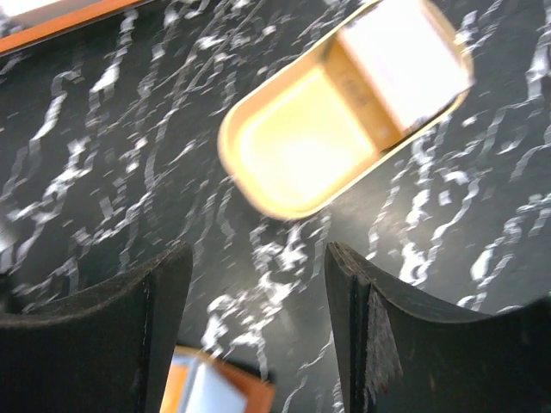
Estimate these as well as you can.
I'd like the distance from the camera to the spot at pixel (485,289). (Unit: cm)
Answer: 28.4
I'd like the distance from the camera to the tan oval tray at (293,146). (Unit: cm)
Answer: 29.1
I'd like the distance from the camera to the pale credit card at (400,60). (Unit: cm)
Answer: 22.9
I'd like the distance from the camera to the card holder at (228,391). (Unit: cm)
Answer: 29.9
I'd like the distance from the camera to the spot at pixel (127,298). (Unit: cm)
Answer: 8.2
I'd like the distance from the camera to the spot at pixel (348,370). (Unit: cm)
Answer: 11.1
